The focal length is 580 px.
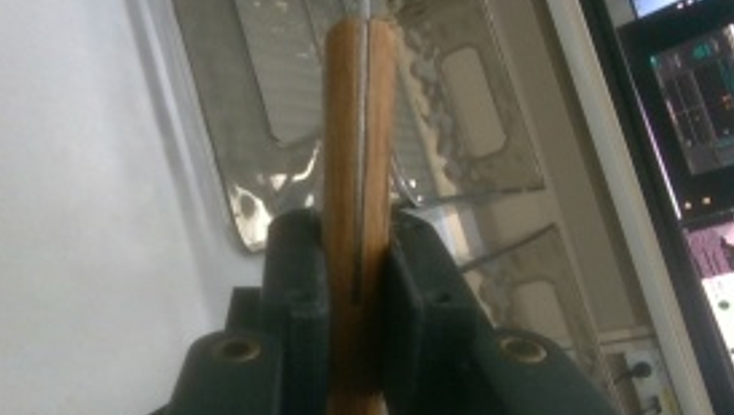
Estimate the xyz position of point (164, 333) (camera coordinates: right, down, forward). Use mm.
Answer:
(-68, 42, 188)

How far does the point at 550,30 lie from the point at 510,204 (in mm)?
1119

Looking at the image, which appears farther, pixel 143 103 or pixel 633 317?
pixel 633 317

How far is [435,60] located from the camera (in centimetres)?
45.4

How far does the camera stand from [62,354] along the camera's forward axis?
154mm

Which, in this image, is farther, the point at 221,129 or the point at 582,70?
the point at 582,70

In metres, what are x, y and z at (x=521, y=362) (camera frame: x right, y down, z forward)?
(0.018, 0.018, 0.070)

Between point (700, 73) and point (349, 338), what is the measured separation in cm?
173.9

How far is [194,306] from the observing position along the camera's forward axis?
204mm

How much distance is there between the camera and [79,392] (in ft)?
0.508

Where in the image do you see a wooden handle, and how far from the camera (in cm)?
(357, 137), 8.9 cm

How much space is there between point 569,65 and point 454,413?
1472 millimetres

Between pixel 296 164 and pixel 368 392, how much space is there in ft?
0.454

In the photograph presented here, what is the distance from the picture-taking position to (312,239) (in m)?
0.091

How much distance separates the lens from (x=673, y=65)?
5.221 ft

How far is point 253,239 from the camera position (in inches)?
9.01

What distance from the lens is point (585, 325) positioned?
0.423 meters

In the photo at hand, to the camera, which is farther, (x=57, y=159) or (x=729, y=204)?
(x=729, y=204)
